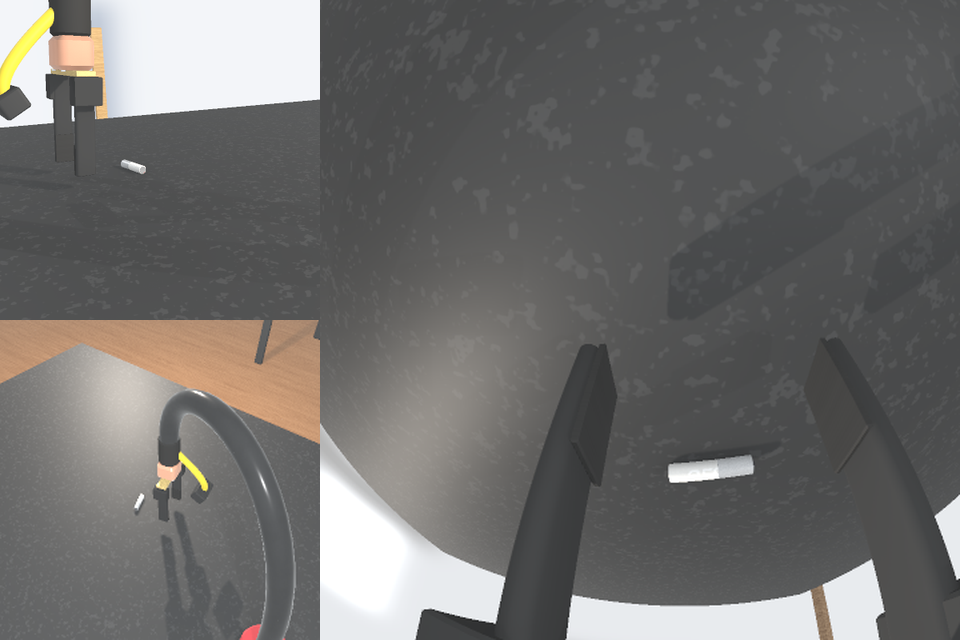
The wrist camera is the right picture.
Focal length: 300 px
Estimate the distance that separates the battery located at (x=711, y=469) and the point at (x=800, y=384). Around 6.3 cm.
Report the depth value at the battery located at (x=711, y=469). Around 13.6 cm.
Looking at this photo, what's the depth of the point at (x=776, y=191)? Around 7.9 cm.
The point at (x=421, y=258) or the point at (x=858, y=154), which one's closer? The point at (x=858, y=154).
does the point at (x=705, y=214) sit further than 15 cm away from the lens No.
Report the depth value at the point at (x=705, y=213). Around 8.6 cm.
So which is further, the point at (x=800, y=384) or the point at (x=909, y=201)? The point at (x=800, y=384).
